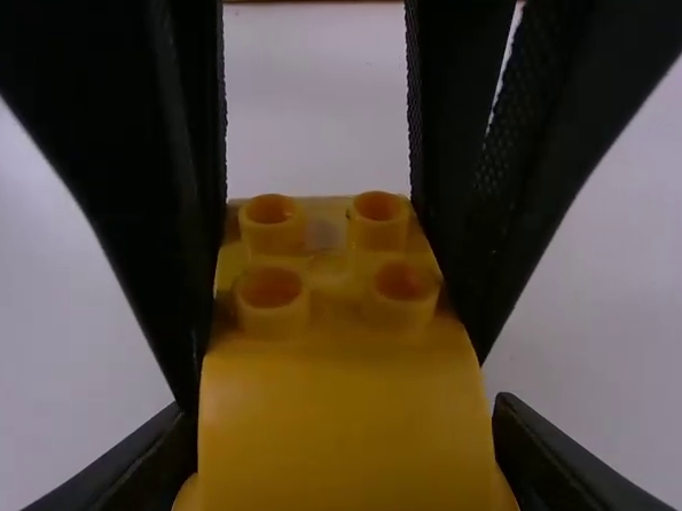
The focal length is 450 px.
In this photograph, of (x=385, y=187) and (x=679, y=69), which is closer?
(x=385, y=187)

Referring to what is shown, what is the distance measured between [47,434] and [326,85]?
0.204 meters

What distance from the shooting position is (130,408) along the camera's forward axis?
0.117 meters

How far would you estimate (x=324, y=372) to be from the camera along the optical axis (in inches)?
2.12

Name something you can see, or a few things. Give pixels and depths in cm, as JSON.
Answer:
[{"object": "yellow block", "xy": [346, 413], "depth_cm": 5.2}]

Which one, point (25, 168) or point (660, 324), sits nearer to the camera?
point (660, 324)

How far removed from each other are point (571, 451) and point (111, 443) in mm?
103

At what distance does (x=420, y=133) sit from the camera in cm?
7.3

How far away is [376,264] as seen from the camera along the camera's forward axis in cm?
6.3

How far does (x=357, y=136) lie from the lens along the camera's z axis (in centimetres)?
20.9

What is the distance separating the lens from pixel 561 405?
0.115 metres

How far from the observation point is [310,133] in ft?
0.696

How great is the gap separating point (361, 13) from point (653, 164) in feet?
0.764

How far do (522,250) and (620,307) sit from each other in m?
0.109

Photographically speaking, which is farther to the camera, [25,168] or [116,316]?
[25,168]

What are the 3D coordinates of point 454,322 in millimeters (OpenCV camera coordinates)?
(15, 9, 59)

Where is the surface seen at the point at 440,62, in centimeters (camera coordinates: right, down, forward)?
(1.6, -3.1, 7.2)

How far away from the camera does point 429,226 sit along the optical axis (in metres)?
0.072
